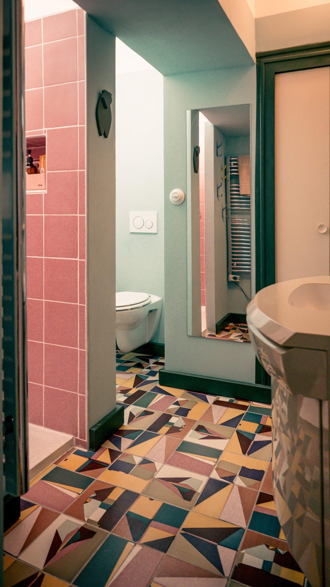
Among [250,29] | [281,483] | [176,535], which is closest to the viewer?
[281,483]

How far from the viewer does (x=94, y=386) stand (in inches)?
79.8

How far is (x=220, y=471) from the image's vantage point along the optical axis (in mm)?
1851

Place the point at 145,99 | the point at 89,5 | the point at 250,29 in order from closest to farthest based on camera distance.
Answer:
the point at 89,5
the point at 250,29
the point at 145,99

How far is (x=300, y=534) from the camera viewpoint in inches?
30.6

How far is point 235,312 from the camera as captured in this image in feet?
8.76

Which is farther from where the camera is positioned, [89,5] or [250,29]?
[250,29]

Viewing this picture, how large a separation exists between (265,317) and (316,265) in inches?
71.0

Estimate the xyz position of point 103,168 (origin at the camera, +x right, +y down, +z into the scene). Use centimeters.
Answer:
(-30, -61, 201)

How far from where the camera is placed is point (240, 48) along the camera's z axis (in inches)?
87.0

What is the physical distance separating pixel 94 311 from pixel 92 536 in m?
0.95

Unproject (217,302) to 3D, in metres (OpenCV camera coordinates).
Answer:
(0.35, 0.06, 2.75)

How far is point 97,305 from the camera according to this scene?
2027 millimetres

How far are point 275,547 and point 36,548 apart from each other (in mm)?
815

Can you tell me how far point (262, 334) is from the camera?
2.45 feet

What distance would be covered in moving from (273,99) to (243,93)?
0.19 metres

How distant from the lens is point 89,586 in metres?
1.24

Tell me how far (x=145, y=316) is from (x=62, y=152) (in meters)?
1.58

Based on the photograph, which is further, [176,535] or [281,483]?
[176,535]

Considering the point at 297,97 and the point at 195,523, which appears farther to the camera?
the point at 297,97

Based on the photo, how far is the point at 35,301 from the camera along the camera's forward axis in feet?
6.84

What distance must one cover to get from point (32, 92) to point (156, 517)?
1.96 metres

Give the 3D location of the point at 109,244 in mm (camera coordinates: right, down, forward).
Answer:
(-284, -252, 2096)
